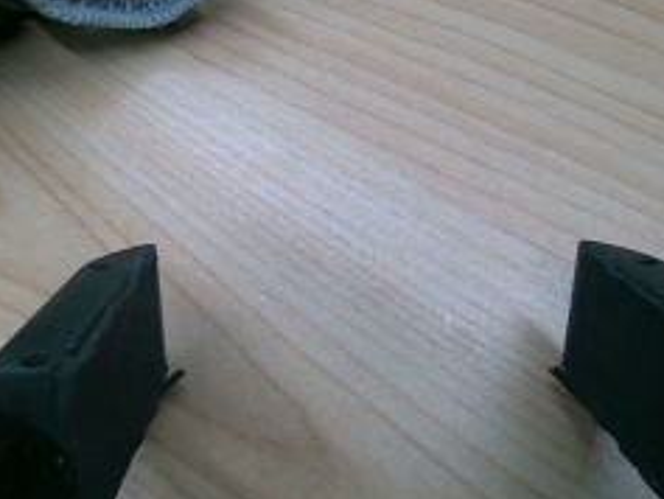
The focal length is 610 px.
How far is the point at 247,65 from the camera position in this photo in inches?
5.77

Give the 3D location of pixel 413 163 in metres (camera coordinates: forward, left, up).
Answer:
(0.135, -0.018, 0.019)

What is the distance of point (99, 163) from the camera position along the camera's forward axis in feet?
0.433

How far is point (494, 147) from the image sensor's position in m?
0.137

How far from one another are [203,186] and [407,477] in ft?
0.234

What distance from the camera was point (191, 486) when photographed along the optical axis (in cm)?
10.4

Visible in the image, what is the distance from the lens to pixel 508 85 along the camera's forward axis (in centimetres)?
14.5

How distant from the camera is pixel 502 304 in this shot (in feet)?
0.394

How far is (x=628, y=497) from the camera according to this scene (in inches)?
4.12

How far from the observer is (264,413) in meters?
0.109

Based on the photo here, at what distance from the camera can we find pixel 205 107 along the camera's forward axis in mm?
140

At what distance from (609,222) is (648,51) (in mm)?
52

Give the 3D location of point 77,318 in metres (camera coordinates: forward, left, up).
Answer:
(0.072, 0.031, -0.008)

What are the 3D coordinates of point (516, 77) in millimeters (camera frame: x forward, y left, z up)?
(146, -44, 41)

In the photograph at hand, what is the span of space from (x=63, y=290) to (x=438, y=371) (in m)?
0.067

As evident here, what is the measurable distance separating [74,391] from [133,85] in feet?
0.320

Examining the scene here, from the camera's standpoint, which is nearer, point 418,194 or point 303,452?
point 303,452

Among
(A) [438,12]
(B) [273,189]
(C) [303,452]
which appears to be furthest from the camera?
(A) [438,12]

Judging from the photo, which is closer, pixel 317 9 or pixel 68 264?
pixel 68 264

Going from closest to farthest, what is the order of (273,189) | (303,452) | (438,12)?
1. (303,452)
2. (273,189)
3. (438,12)

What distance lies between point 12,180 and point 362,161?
0.077 metres

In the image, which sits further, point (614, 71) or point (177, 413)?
point (614, 71)

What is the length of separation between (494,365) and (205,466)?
5.5 centimetres
